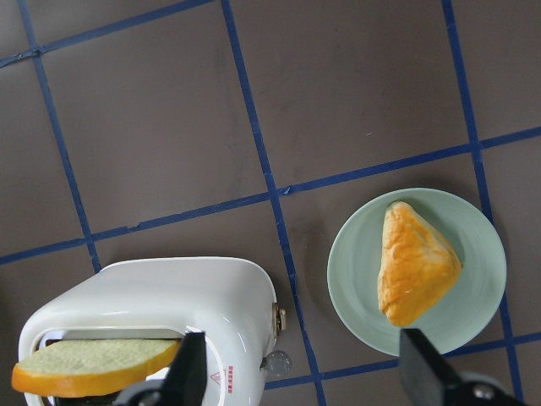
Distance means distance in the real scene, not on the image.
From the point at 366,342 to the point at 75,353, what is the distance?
30.8 centimetres

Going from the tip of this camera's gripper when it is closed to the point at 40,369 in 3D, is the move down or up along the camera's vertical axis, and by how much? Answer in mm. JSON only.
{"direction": "down", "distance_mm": 62}

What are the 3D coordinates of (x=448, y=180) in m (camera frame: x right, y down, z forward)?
(0.200, -0.023, 0.453)

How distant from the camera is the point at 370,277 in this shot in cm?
47.2

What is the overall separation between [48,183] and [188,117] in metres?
0.20

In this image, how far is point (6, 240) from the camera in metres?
0.52

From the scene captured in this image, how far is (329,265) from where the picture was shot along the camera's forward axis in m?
0.45

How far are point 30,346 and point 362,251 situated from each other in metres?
0.35

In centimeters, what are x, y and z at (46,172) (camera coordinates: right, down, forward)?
(-29.3, -3.6, 49.7)

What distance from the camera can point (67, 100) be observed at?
1.580ft

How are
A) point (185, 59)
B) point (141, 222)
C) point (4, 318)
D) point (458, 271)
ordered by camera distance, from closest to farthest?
point (458, 271) < point (185, 59) < point (141, 222) < point (4, 318)

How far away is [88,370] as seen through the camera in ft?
0.89

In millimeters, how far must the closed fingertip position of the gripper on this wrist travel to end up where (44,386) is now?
214

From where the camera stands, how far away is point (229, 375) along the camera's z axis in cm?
33.0

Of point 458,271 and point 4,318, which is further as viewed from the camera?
point 4,318

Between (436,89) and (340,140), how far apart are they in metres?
0.12

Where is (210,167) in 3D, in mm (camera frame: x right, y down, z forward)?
(-80, -40, 477)

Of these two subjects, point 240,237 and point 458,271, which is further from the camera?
point 240,237

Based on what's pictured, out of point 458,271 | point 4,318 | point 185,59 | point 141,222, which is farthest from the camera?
point 4,318

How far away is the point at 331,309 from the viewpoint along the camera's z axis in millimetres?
485

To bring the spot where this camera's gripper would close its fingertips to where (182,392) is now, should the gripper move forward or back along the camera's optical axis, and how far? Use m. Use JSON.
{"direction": "back", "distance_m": 0.050}

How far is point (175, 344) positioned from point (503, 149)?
40.4 cm

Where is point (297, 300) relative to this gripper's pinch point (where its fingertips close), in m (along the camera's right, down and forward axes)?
(0.016, 0.065, 0.329)

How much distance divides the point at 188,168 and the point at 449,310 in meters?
0.36

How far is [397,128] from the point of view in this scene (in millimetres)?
450

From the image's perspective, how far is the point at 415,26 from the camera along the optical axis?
1.423ft
